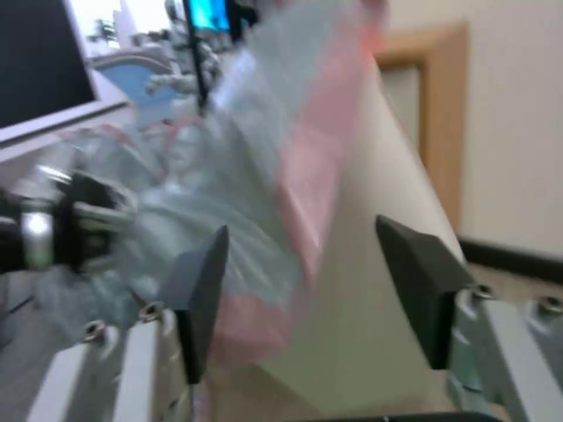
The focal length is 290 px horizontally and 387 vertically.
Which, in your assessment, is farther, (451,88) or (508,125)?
(508,125)

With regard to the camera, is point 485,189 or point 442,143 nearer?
point 442,143

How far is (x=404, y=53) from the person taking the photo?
381 millimetres

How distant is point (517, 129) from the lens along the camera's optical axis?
612mm

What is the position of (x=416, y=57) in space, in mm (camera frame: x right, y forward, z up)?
(178, 375, 156)

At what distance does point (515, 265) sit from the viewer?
69.7cm

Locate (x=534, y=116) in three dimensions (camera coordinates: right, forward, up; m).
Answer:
(0.523, 0.588, 0.154)

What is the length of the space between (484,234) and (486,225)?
0.019 metres

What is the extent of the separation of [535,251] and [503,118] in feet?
0.817

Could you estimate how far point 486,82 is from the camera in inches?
24.36

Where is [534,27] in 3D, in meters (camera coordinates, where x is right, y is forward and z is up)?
(0.487, 0.548, 0.272)

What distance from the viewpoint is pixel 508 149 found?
0.633m

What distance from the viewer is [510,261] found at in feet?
2.300

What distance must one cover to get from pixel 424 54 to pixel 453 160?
0.214 metres

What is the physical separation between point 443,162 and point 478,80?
0.942 feet

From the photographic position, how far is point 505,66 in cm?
59.2

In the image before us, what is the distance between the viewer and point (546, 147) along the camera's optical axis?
1.944 feet

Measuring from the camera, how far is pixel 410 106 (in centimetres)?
40.5

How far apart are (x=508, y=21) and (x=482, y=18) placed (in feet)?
0.145

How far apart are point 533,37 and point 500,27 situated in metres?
0.057
